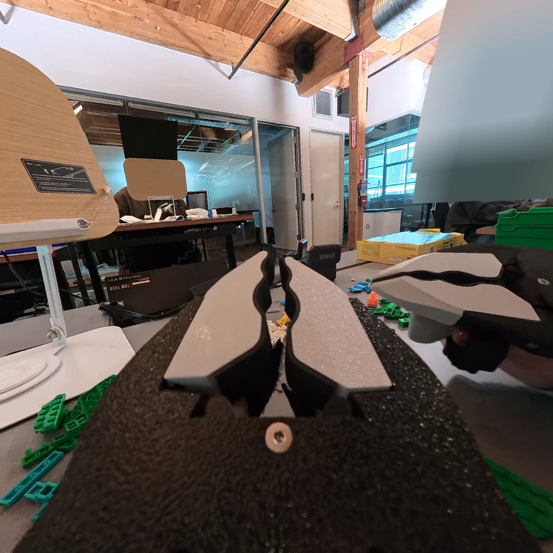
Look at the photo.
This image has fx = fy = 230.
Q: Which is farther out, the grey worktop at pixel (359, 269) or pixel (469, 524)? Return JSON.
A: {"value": "grey worktop at pixel (359, 269)"}
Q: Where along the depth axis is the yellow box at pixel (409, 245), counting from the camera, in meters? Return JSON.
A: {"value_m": 0.60}
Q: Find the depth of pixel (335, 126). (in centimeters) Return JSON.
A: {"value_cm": 484}
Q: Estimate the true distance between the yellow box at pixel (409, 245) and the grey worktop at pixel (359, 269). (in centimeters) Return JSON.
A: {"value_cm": 14}
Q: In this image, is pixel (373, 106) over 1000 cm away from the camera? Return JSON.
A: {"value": false}
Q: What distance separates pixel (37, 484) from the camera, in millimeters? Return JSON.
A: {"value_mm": 150}
